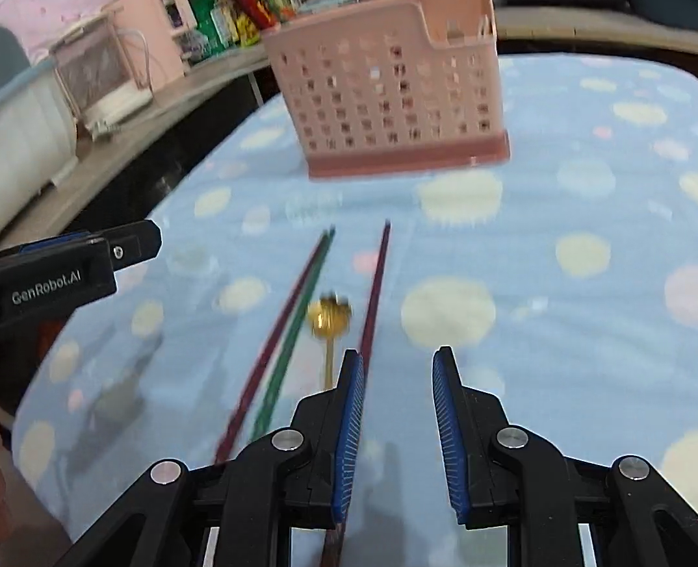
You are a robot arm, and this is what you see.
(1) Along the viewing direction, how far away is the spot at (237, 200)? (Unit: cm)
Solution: 38.4 cm
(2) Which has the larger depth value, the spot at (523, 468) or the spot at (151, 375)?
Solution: the spot at (151, 375)
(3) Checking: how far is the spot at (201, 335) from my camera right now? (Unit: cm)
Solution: 26.5 cm
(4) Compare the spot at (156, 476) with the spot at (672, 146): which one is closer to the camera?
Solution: the spot at (156, 476)
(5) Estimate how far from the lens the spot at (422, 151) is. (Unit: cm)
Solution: 31.1 cm
